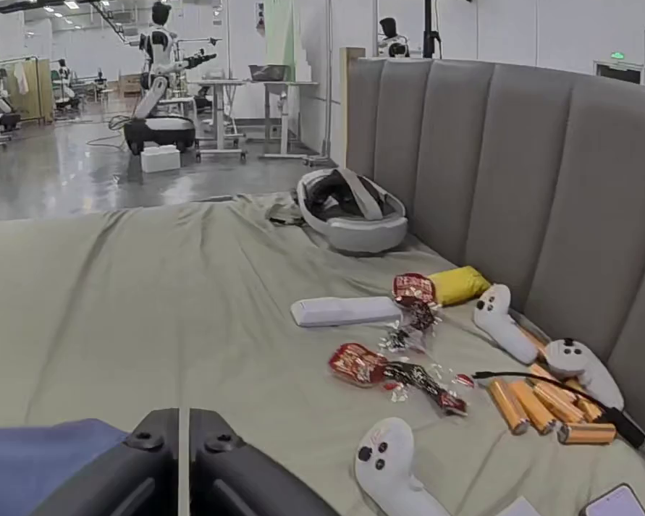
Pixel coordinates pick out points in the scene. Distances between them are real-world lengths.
How far would I have to move to get from the spot at pixel <488, 173> to the spot at pixel <31, 23> in a straight line?
25.7 ft
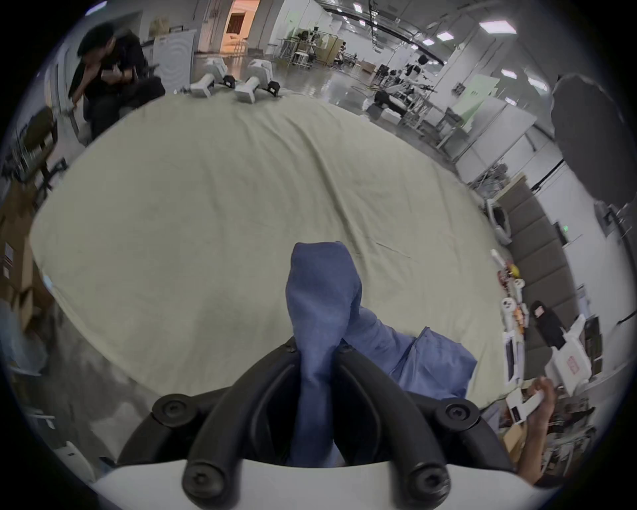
How far would I have to move to get from the spot at pixel <461, 125> to the spot at pixel <418, 262> in a straight line?
12.6 ft
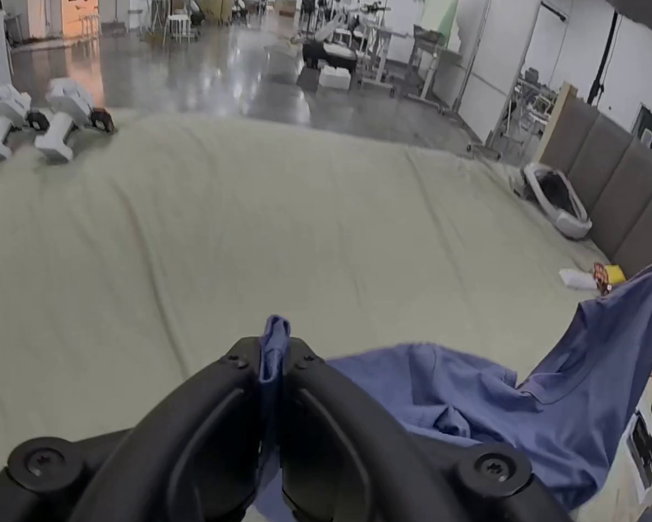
How far would I have to move to get from the spot at pixel <160, 86> to the spot at pixel <251, 270> in a straight line?
9.5 ft
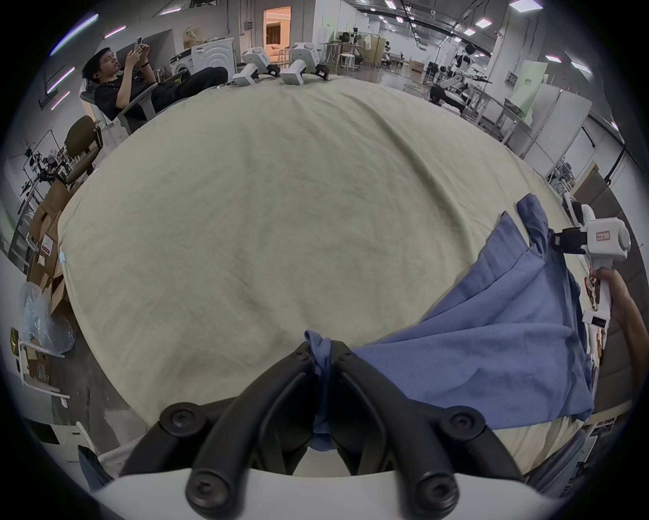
How far would I have to move to get from the spot at pixel <260, 328> to the spot at pixel <315, 345> in a straight line?
0.2 ft
